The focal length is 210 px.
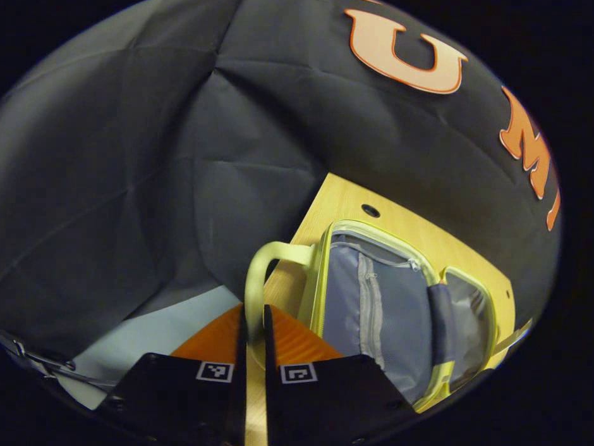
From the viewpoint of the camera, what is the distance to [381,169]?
1.767 ft

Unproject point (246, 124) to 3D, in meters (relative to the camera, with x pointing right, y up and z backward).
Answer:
(-0.126, 0.314, -0.490)

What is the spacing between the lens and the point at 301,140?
0.541 metres

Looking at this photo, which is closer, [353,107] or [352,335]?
[352,335]

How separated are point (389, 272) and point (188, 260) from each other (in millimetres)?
665

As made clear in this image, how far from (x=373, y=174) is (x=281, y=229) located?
365 mm

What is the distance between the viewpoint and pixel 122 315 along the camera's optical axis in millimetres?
518

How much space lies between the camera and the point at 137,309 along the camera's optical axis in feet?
1.920

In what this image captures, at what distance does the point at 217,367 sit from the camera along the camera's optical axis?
0.176ft

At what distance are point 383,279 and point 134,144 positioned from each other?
0.588 meters

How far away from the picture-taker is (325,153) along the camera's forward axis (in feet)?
1.817

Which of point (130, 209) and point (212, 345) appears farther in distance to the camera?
point (130, 209)

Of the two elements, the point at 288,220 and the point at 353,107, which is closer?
the point at 353,107

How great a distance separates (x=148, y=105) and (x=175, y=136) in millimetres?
138

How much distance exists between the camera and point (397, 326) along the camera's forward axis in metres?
0.221

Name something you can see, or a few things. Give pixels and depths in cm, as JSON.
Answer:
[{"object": "pale yellow-green suitcase", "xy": [378, 305], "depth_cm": 24.1}]

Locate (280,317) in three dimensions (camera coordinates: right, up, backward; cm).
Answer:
(-0.9, -7.0, -12.0)

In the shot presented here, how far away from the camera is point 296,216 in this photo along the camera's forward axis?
0.672 m
